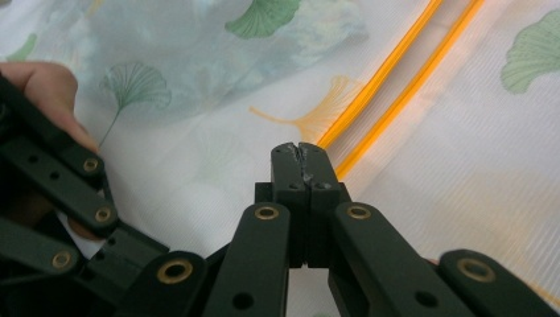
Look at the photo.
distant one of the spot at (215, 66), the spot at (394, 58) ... spot at (215, 66)
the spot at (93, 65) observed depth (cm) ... 21
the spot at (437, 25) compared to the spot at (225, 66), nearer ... spot at (437, 25)
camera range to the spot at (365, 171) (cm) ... 13
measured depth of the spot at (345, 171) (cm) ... 13
